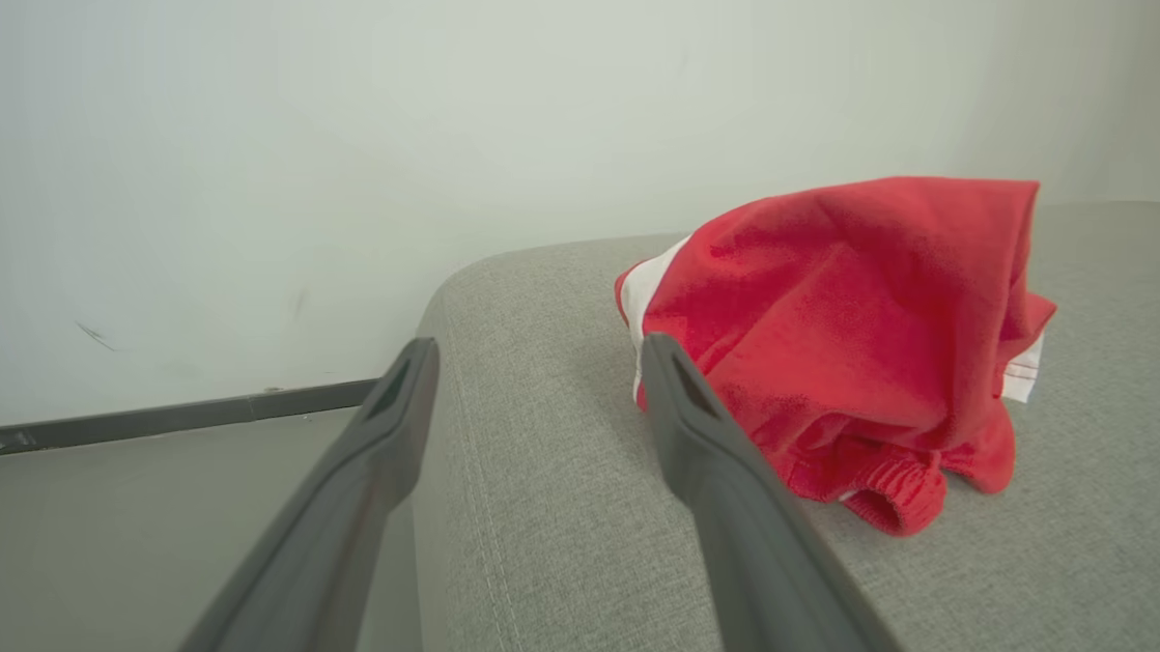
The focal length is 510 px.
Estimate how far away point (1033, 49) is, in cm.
75.4
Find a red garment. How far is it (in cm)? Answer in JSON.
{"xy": [850, 311], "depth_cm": 17.9}
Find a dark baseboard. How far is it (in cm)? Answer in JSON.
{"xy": [109, 427], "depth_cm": 79.1}
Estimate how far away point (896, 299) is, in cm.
17.0
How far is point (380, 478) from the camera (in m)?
0.08
